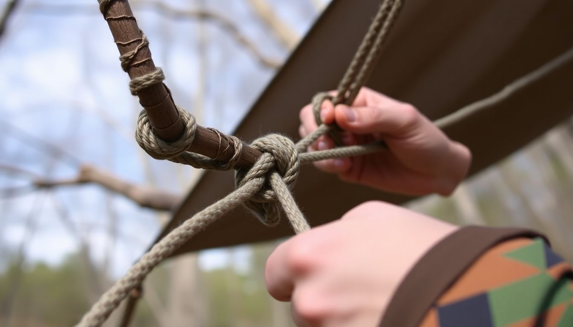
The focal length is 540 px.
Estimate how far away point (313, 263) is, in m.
0.258
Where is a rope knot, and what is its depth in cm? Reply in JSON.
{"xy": [273, 176], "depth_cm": 36.1}
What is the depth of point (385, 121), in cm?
50.5
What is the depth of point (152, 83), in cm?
29.1
